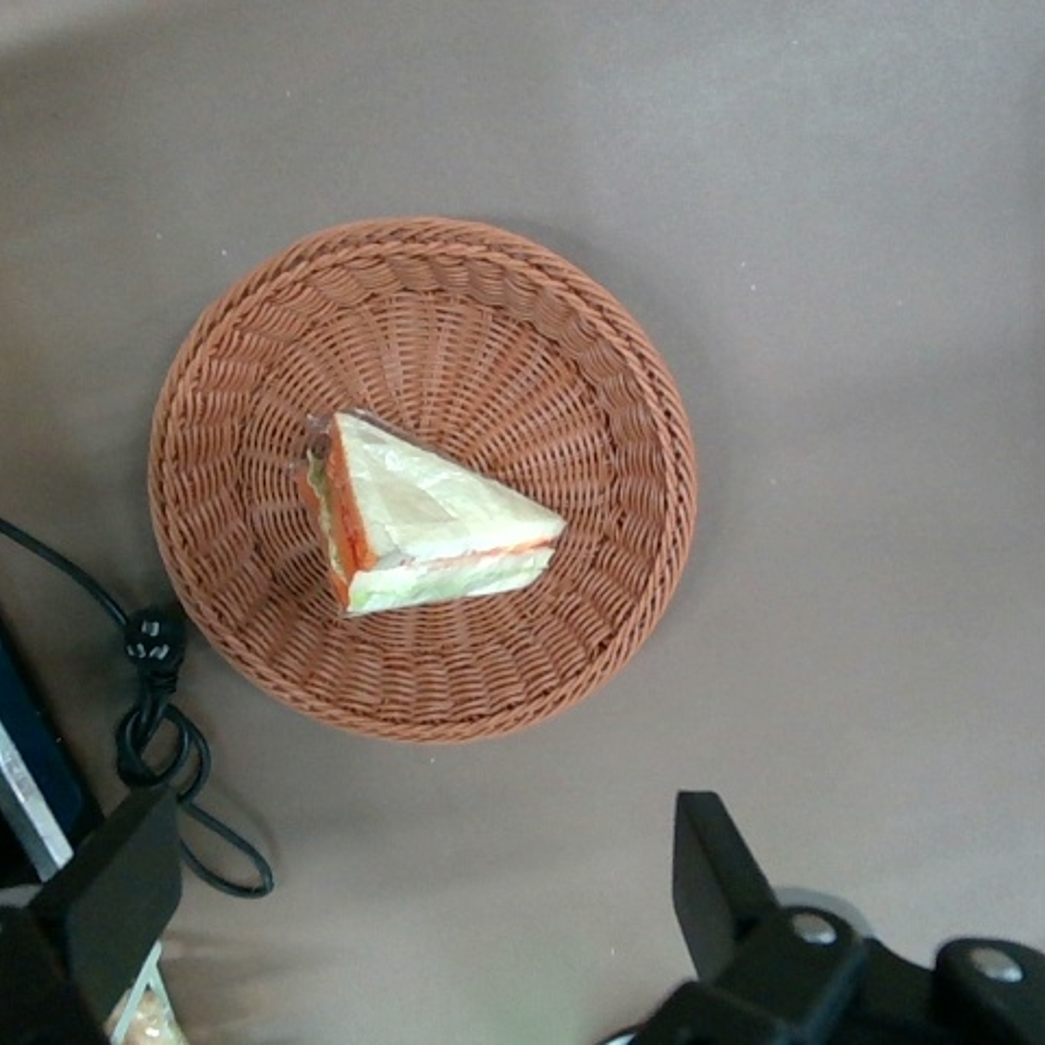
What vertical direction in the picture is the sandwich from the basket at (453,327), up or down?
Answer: down
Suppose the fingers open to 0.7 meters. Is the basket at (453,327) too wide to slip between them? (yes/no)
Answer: No
